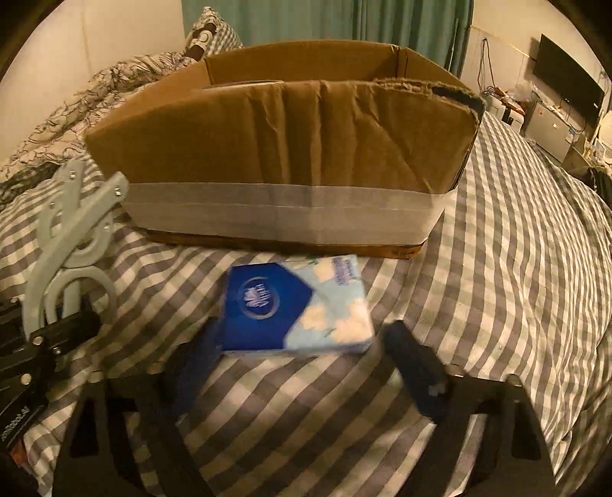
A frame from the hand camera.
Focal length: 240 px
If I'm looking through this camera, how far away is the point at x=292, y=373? approximately 4.1 inches
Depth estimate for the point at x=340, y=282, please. approximately 4.4 inches
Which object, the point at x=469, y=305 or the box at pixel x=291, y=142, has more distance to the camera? the point at x=469, y=305
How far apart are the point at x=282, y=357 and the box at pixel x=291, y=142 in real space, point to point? approximately 3.8 inches
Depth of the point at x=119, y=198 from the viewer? approximately 3.7 inches
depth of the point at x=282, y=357 approximately 4.2 inches
